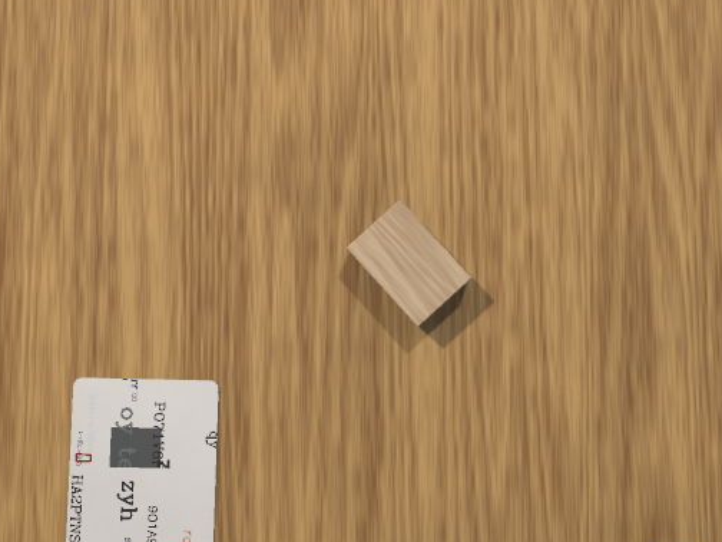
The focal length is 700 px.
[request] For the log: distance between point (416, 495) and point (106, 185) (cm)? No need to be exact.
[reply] 16cm.
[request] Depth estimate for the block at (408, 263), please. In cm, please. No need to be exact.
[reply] 25cm.
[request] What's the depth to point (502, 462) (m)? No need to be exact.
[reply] 0.25m.
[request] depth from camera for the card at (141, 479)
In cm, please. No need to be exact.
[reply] 26cm.
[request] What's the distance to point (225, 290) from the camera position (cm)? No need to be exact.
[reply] 26cm.
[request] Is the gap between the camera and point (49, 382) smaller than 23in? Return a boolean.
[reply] True
